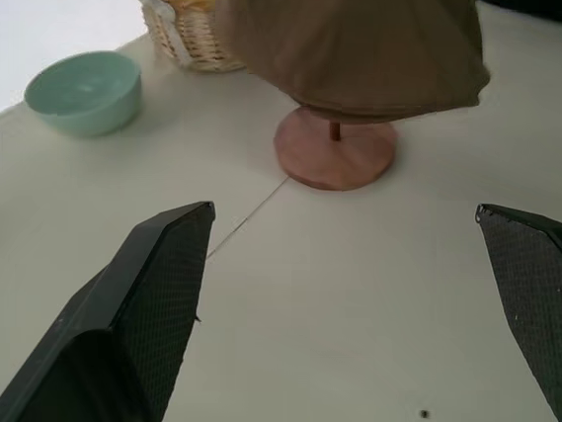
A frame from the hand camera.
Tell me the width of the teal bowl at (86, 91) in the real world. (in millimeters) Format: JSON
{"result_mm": 132}

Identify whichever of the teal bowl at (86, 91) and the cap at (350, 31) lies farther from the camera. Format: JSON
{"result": "teal bowl"}

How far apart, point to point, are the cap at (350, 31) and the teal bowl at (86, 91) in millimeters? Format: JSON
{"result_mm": 410}

